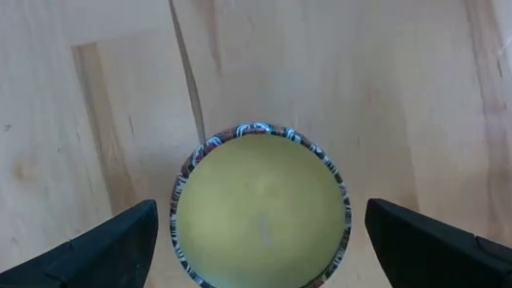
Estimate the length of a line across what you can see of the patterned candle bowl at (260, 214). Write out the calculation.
Actual span ≈ 5.8 cm
Edges: (170, 215), (351, 215)
Span in the image = 351 - 170 = 181 px
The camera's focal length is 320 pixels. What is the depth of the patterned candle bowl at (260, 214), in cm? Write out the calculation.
Distance = focal length × actual span / span in the image = 320 × 5.8 / 181 = 10.3 cm
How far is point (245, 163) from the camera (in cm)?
10.8
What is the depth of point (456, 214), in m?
0.138
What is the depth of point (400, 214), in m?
0.095
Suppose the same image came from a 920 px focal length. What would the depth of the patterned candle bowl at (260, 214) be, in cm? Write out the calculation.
Distance = focal length × actual span / span in the image = 920 × 5.8 / 181 = 29.5 cm
